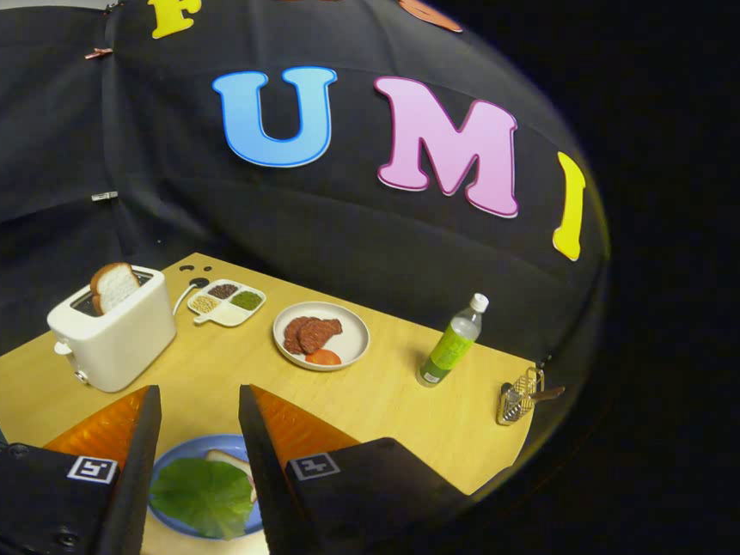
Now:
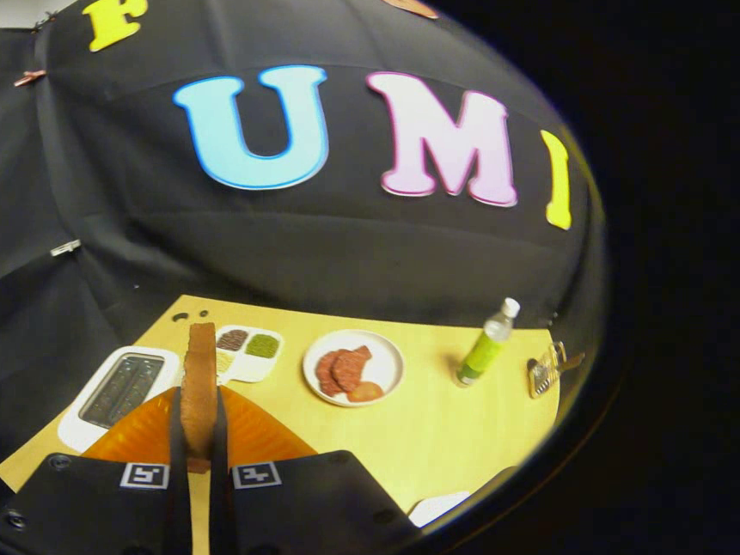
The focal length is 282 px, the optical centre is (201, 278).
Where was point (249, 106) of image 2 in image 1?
[271, 98]
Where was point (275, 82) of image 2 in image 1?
[295, 79]
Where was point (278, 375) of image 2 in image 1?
[250, 325]
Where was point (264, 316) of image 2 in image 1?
[258, 279]
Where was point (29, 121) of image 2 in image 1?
[92, 88]
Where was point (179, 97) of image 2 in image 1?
[216, 84]
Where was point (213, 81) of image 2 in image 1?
[245, 74]
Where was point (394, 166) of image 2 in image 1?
[391, 160]
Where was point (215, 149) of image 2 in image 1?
[238, 129]
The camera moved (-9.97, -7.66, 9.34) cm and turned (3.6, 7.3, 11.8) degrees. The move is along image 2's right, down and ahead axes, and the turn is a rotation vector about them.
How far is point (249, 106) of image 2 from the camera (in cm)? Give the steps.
In image 1: (271, 98)
Lens distortion: too large to triangulate
Depth ≈ 47.9 cm
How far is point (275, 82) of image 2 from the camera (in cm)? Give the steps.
In image 1: (295, 79)
Lens distortion: too large to triangulate
Depth ≈ 41.7 cm
